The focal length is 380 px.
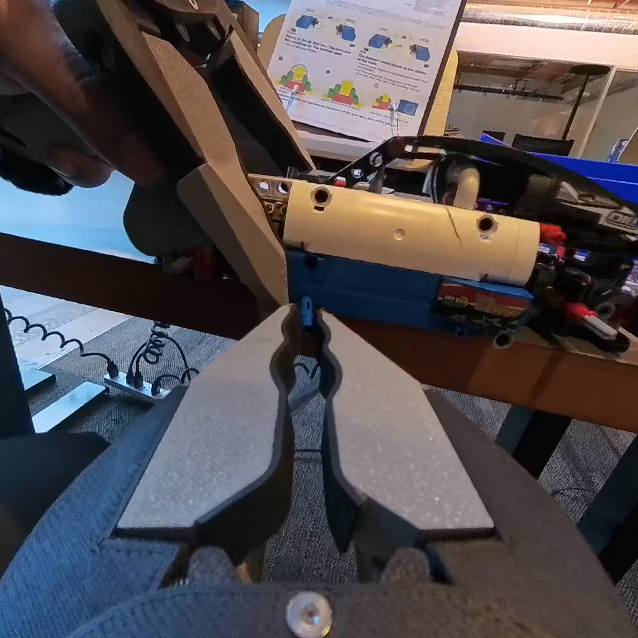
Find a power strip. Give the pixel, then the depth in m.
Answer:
[128,388], 1.076 m

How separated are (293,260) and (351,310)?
0.106 ft

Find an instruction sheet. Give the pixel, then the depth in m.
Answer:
[370, 42], 0.714 m

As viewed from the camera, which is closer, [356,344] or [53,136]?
[356,344]

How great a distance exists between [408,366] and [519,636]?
0.138 m

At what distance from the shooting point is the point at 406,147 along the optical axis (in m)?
0.162

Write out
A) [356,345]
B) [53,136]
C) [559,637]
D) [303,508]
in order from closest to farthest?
[559,637] < [356,345] < [53,136] < [303,508]

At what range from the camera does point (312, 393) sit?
1248 mm

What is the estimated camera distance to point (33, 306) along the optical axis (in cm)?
154.6

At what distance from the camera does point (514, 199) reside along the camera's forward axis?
17.3cm

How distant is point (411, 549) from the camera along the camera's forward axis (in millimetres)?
60

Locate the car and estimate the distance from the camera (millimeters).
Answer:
(410, 231), 151 millimeters

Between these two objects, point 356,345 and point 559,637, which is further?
point 356,345

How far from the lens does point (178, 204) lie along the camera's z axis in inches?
5.92

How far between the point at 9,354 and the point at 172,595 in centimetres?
99.0

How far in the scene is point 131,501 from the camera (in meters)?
0.064

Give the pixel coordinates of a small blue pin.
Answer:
(306, 307)

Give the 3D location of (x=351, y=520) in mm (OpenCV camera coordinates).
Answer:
(6, 38, 69)

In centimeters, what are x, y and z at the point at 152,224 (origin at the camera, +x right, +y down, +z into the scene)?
(-6.7, -3.7, 15.7)

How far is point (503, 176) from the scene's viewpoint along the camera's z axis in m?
0.169

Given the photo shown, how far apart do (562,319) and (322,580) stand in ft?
2.461
